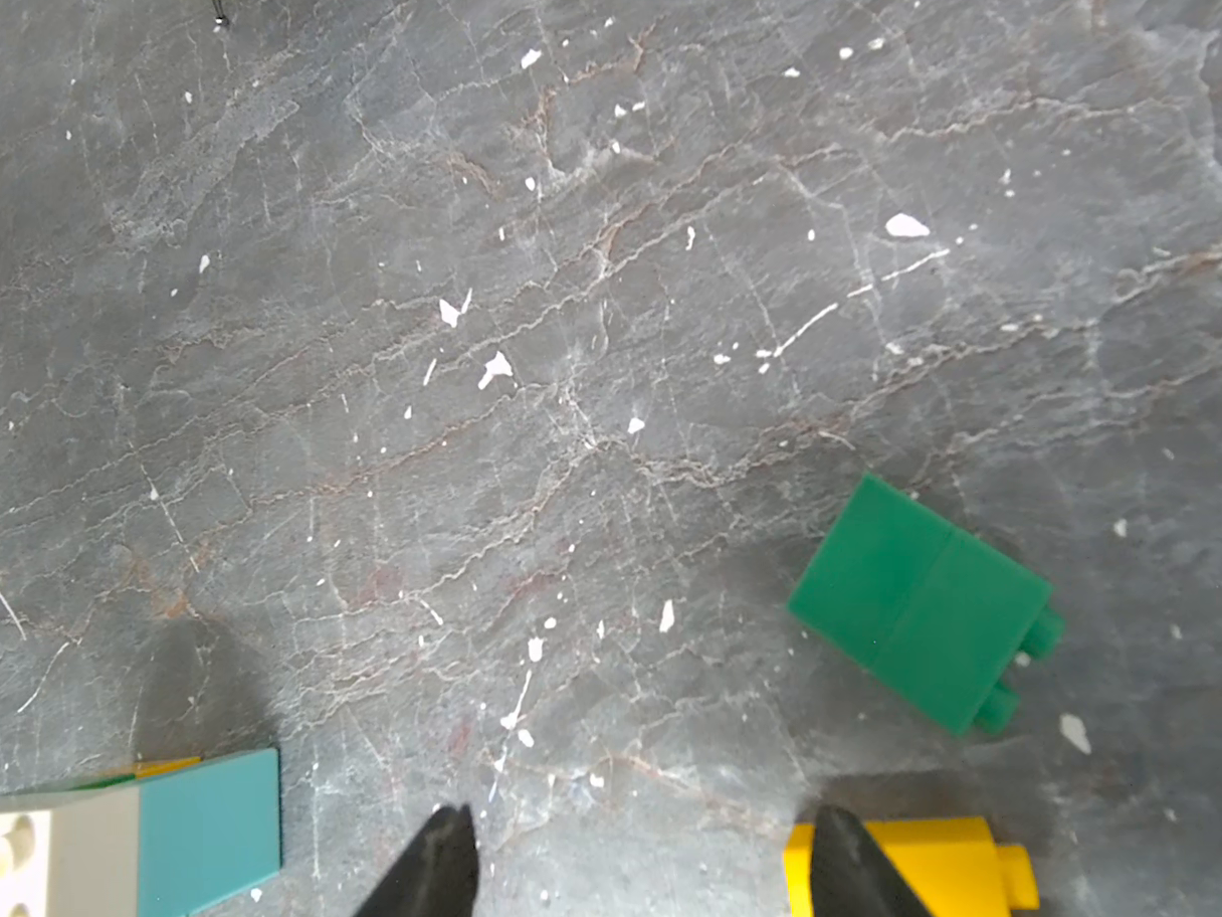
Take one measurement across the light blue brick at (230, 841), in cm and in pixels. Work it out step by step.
Physical span ≈ 3.6 cm
Opposite edges: (141, 843), (279, 841)
Apparent span = √((279 − 141)² + (843 − 841)²) = 138 px
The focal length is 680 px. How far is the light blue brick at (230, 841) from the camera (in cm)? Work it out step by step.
Distance from the camera = focal length × physical span / apparent span = 680 × 3.6 / 138 = 17.7 cm
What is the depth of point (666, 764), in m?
0.157
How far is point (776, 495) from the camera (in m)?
0.158
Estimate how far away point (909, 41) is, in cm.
16.3
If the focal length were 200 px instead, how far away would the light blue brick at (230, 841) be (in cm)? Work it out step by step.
Distance from the camera = focal length × physical span / apparent span = 200 × 3.6 / 138 = 5.2 cm
